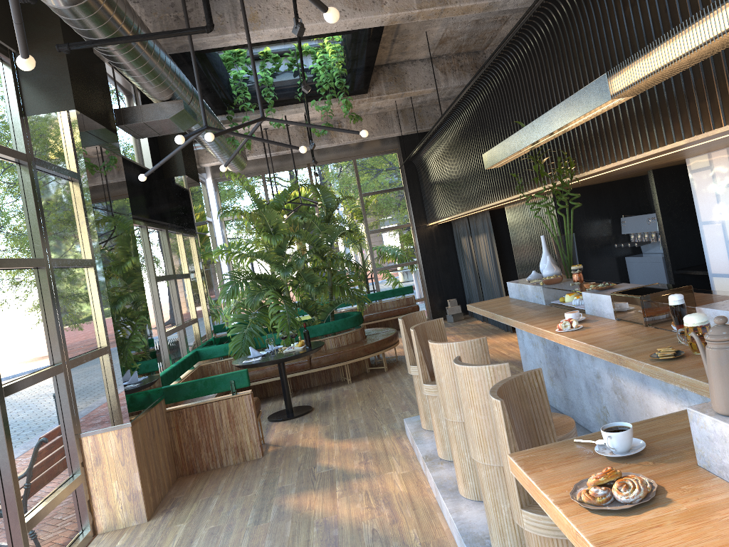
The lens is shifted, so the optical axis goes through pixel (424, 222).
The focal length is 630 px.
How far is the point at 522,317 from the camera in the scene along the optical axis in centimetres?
470

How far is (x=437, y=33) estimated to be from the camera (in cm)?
852

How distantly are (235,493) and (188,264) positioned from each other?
14.5 feet

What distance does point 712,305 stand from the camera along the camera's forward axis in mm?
2957

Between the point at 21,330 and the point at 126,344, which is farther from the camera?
the point at 126,344

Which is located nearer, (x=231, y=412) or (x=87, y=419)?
(x=87, y=419)

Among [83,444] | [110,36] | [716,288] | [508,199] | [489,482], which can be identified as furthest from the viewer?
[508,199]

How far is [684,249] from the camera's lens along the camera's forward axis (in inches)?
259

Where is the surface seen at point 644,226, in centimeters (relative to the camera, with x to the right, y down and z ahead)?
(243, 4, 697)

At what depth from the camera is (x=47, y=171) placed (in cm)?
493

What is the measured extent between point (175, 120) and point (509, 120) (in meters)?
3.49

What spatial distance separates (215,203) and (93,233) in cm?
805

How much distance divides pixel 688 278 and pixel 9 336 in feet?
19.7

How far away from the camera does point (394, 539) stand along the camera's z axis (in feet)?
12.6

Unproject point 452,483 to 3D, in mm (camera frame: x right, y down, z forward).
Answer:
(184, 1710, 4154)

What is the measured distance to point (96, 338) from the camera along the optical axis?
16.1ft

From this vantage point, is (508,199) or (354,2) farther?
(508,199)

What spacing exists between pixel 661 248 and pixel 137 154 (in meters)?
6.37

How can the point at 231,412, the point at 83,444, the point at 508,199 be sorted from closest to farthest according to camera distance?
1. the point at 83,444
2. the point at 231,412
3. the point at 508,199

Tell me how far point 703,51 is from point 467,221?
30.4 feet

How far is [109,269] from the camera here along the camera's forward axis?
5.09 m

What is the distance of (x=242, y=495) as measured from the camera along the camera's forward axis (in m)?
5.10

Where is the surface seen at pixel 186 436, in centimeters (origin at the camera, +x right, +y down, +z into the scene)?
(-223, 200, 592)
